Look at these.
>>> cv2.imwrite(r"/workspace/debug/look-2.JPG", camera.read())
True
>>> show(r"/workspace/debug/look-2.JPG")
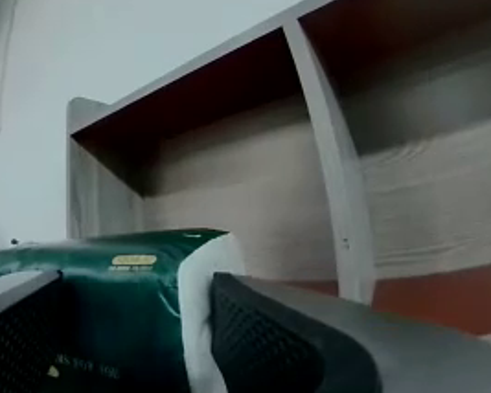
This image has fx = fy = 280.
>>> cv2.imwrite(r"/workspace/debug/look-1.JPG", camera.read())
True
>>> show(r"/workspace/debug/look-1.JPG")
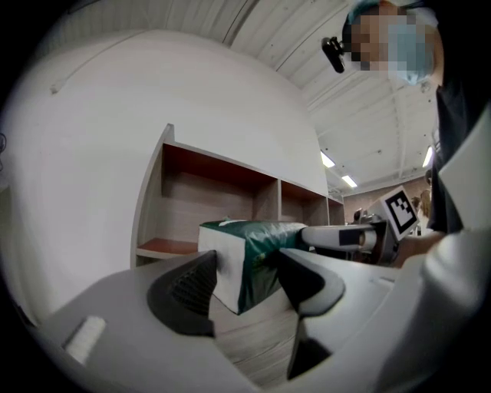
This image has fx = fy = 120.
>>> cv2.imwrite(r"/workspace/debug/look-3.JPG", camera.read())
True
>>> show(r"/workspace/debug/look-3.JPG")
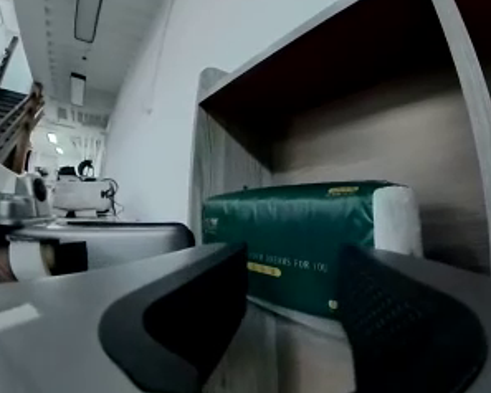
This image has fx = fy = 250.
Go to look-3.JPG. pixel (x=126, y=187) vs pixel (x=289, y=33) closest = pixel (x=289, y=33)
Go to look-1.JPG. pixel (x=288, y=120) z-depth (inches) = 28
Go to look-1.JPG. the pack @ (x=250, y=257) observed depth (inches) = 4
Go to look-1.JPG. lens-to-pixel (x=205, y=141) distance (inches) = 15
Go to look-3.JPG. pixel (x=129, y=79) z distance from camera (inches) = 95
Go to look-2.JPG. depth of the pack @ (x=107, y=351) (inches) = 3
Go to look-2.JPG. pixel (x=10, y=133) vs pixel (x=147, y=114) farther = pixel (x=10, y=133)
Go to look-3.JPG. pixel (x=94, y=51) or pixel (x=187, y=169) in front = pixel (x=187, y=169)
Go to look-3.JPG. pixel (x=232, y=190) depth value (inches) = 14
